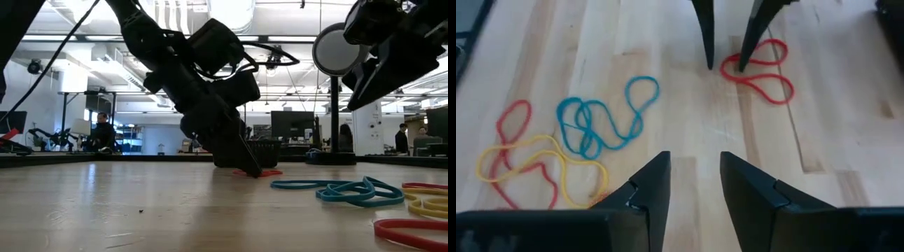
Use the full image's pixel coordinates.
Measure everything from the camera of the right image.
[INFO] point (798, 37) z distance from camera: 24.2 cm
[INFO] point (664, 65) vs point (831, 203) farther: Point (664, 65)
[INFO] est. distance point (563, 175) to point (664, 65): 14.7 cm
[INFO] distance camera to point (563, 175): 20.8 cm
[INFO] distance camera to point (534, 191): 20.5 cm
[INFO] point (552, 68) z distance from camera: 26.2 cm
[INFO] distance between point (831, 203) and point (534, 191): 25.0 cm
